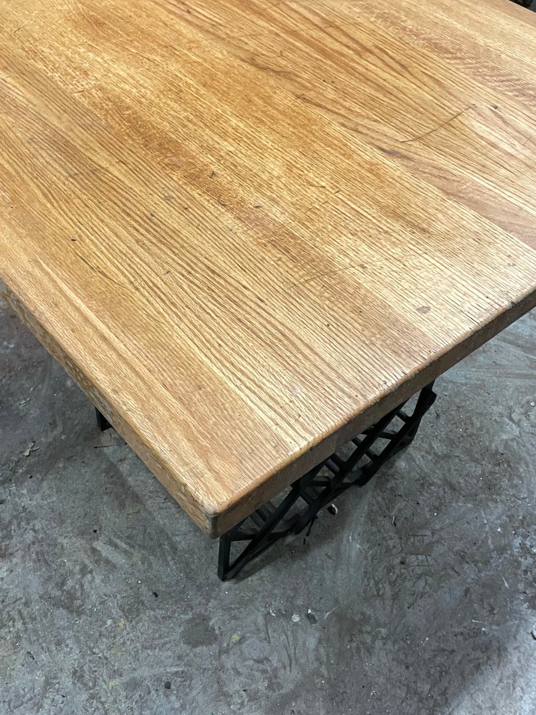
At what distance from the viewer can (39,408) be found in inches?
62.7

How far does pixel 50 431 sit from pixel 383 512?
0.73 meters

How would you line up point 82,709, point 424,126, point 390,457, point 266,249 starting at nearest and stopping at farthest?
point 266,249
point 424,126
point 82,709
point 390,457

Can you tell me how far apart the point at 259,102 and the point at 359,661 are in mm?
971

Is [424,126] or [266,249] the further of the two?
[424,126]

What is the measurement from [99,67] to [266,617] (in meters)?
0.99

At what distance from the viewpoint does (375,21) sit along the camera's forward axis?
45.1 inches

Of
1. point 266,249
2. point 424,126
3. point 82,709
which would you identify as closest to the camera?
point 266,249

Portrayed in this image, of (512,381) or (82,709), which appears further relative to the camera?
(512,381)

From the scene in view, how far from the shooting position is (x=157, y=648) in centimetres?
130

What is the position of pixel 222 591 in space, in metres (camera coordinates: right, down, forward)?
(-0.09, 0.44, 1.38)

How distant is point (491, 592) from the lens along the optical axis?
141 centimetres

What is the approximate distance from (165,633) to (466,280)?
890mm

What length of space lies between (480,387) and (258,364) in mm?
1162

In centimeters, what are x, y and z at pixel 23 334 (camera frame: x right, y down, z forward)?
(-59, -6, 171)

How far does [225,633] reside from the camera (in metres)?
1.33

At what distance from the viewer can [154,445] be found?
614mm

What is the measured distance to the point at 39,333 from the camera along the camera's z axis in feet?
2.34

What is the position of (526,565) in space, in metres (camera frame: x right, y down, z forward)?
(0.51, 0.41, 1.45)

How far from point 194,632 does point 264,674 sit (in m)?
0.14

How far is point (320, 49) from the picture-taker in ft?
3.54

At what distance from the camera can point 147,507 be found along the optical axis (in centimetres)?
147
